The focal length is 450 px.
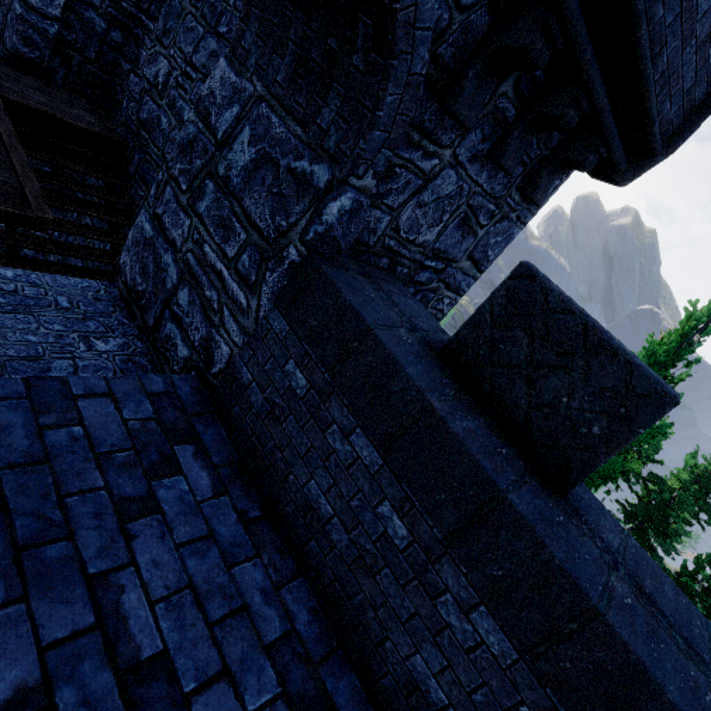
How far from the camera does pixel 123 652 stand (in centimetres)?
251

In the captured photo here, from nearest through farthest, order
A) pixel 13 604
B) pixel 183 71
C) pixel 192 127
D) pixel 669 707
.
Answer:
pixel 669 707, pixel 13 604, pixel 192 127, pixel 183 71

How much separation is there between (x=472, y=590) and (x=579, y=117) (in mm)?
3964

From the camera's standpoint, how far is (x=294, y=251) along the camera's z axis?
3.61 meters

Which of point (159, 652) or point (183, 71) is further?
point (183, 71)

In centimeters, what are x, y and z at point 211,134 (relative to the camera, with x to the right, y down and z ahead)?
(-134, -210, 431)

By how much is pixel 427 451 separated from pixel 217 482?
1.75 meters

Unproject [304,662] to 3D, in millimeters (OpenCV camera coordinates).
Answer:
(-313, 1975, 3015)

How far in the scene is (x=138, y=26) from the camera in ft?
27.7

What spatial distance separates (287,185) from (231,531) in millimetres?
2686

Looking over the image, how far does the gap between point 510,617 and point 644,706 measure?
2.25ft

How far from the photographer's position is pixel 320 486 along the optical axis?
3420mm

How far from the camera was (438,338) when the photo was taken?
388cm

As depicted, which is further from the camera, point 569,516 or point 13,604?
point 569,516

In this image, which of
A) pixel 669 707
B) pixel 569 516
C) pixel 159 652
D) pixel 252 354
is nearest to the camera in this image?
pixel 669 707

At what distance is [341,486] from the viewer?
10.8 ft

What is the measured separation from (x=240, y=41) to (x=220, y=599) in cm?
451

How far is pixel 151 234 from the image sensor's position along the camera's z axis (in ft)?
16.1

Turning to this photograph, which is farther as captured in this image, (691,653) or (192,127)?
(192,127)

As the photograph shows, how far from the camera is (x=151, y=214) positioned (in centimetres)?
492

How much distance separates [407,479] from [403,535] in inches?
14.5

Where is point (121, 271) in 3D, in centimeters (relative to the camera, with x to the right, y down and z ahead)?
(-261, -96, 526)

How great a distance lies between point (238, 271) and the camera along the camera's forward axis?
401cm
